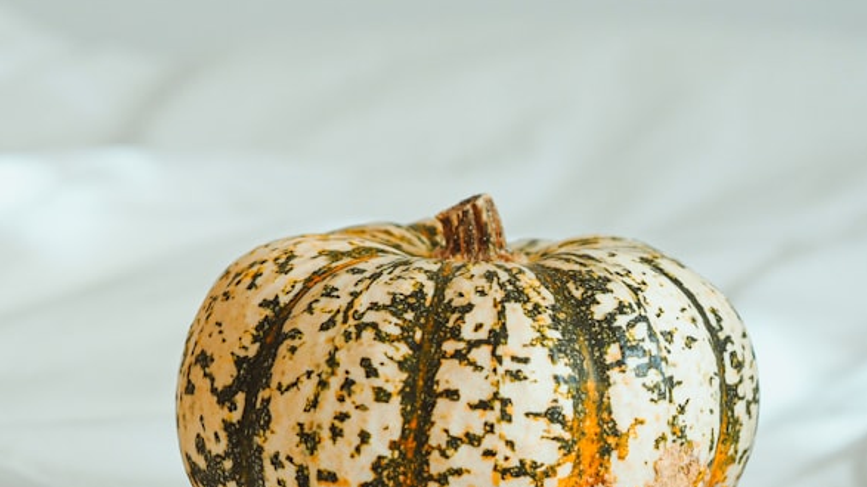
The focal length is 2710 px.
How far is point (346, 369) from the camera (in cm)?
69.5
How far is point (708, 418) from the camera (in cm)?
71.1
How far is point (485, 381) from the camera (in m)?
0.69
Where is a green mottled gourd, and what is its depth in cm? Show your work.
Location: (465, 409)
Endpoints: (177, 405), (754, 413)
Size in pixels = sqrt((754 - 177)**2 + (413 - 405)**2) = 577 px
Physical size ~ 14.9 cm
Distance from the camera = focal length * physical size / size in pixels = 2710 * 14.9 / 577 = 70.0 cm
